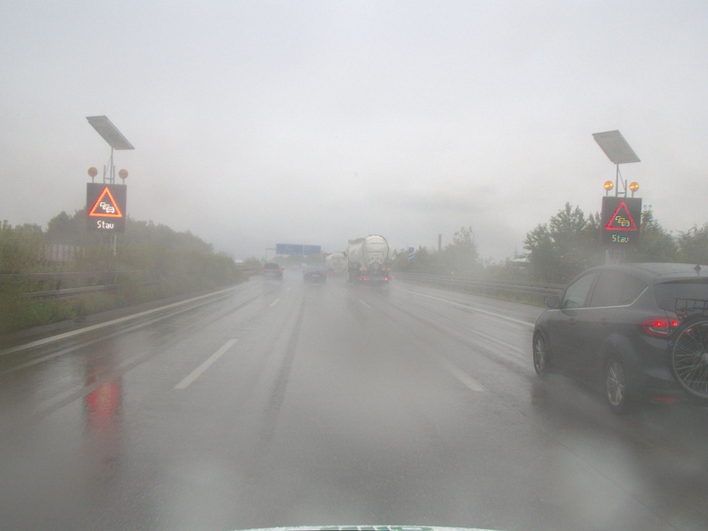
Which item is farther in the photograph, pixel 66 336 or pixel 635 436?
pixel 66 336

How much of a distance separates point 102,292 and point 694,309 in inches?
741

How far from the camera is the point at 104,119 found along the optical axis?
86.0 feet

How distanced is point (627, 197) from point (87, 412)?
21.3 metres

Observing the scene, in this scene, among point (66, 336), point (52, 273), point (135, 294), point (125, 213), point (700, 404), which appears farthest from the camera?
point (125, 213)

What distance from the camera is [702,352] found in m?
5.73

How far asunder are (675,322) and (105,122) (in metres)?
23.9

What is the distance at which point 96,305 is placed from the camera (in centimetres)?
2037

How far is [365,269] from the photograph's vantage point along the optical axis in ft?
174

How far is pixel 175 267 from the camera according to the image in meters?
32.0

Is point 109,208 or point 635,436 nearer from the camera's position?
point 635,436

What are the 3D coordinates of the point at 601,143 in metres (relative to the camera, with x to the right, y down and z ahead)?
(9.30, -4.38, 27.10)

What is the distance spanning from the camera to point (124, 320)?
62.5 feet

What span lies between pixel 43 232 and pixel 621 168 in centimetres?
2058

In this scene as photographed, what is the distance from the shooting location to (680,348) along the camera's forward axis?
238 inches

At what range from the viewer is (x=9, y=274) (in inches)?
633

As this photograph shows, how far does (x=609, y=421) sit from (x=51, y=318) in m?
13.8

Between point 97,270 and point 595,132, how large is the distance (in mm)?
18364

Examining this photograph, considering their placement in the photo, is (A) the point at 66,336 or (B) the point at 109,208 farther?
(B) the point at 109,208

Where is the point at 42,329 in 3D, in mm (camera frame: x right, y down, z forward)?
(-6912, 1364, 15725)

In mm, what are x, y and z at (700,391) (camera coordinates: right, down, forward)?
(2903, 1008, 6063)

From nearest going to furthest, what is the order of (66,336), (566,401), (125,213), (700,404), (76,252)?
(700,404) < (566,401) < (66,336) < (76,252) < (125,213)

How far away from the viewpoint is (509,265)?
5452cm
